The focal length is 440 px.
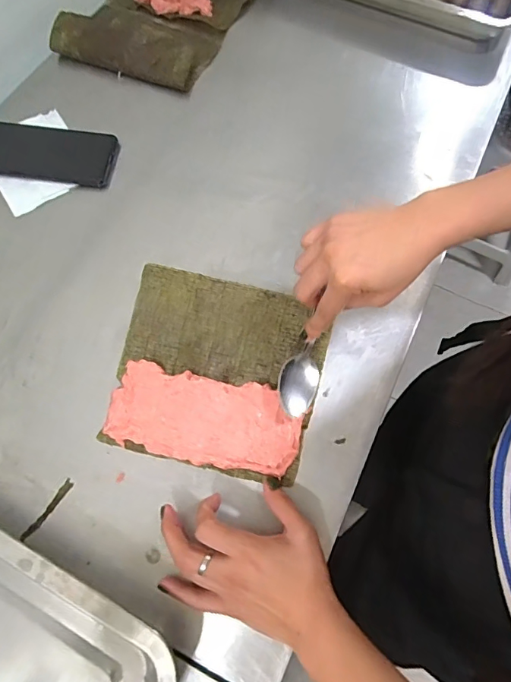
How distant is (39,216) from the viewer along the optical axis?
0.529 meters

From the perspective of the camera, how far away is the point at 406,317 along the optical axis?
1.537 ft

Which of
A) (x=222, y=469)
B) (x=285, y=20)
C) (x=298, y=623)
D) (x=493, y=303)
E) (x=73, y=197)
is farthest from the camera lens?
(x=493, y=303)

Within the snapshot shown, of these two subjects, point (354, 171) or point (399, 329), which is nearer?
point (399, 329)

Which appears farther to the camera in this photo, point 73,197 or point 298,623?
point 73,197

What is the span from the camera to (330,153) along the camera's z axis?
549 millimetres

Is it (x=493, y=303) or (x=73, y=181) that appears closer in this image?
(x=73, y=181)

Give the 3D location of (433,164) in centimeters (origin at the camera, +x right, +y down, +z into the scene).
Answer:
(22.7, -22.6, 53.3)

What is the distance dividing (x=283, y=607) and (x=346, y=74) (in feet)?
2.065

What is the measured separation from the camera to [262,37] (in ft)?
1.995

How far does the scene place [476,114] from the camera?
554mm

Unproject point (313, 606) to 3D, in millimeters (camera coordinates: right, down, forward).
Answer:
(45, 199, 350)

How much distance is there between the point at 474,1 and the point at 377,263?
580 mm

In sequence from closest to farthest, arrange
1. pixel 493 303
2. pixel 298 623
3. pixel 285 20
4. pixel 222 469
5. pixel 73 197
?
pixel 298 623 → pixel 222 469 → pixel 73 197 → pixel 285 20 → pixel 493 303

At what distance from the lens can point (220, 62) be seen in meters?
0.598

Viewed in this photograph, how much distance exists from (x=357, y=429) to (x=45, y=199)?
1.463 ft

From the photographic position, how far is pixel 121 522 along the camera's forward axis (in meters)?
0.419

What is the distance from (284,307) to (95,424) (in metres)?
0.216

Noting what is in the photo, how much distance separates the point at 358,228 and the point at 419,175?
26.7 centimetres

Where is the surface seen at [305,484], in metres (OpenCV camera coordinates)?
(0.048, 0.131, 0.421)

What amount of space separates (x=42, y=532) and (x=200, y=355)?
20.5 cm

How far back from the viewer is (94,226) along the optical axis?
0.523m

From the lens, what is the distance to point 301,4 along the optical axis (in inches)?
25.48
